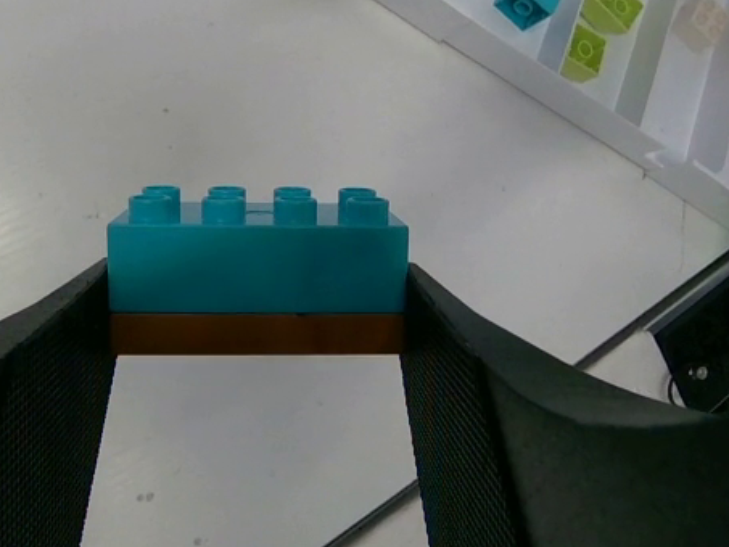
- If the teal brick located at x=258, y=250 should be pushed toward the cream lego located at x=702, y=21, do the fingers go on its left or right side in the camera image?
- Left
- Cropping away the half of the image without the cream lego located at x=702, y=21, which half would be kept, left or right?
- Right
